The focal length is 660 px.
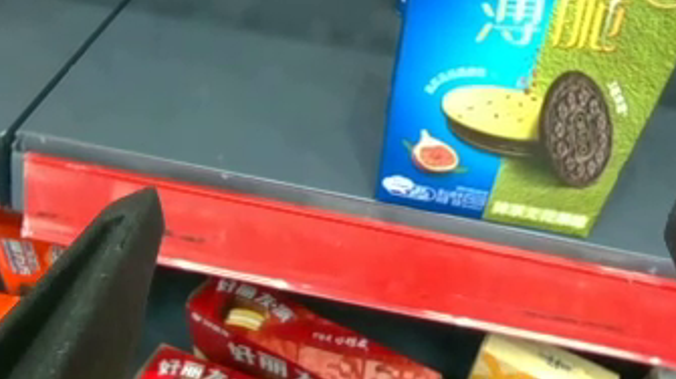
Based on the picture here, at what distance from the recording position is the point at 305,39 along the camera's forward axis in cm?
36.2

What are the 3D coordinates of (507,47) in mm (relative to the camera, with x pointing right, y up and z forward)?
(54, 45, 211)

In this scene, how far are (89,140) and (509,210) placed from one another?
0.181 meters

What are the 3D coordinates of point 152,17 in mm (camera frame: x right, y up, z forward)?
(-101, 93, 371)

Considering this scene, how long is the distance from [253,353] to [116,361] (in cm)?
47.9

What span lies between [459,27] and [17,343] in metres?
0.165

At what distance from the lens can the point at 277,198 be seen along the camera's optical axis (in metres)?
0.281

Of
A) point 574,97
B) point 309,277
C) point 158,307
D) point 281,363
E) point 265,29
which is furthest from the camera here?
point 158,307

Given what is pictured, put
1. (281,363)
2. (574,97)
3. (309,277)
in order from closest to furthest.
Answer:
(574,97) < (309,277) < (281,363)

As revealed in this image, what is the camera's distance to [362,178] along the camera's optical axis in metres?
0.281

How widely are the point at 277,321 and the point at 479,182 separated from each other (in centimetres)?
35.3

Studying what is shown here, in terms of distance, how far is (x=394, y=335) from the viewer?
0.610 m

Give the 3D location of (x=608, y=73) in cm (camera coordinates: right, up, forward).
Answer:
(8.8, 3.7, 21.1)

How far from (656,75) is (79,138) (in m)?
0.232

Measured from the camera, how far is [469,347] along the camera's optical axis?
61.4 cm

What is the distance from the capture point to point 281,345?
54.9 centimetres

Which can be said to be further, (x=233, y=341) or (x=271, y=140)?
(x=233, y=341)

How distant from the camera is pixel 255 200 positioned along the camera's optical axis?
27.3cm

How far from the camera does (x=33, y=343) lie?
0.086 meters

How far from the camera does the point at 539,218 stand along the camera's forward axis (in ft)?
0.837

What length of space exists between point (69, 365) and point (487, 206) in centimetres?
19.7

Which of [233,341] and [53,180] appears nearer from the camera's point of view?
[53,180]

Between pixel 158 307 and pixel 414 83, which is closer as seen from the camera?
pixel 414 83
